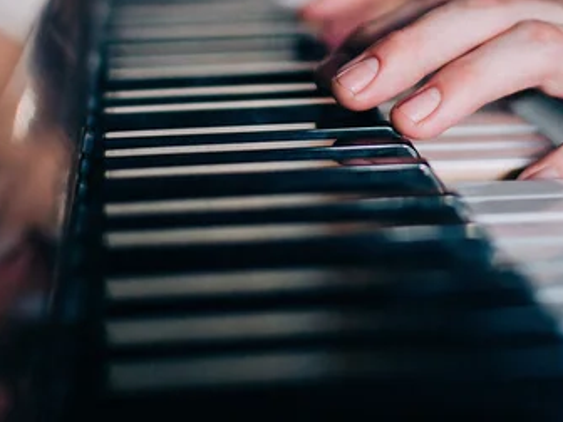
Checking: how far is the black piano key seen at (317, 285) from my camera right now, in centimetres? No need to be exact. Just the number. 35
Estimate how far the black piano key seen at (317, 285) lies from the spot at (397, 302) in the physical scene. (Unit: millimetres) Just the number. 19
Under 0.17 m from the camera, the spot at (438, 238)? No
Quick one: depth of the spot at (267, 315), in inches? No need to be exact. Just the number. 13
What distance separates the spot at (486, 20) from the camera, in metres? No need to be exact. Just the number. 0.46
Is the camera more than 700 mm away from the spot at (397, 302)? No
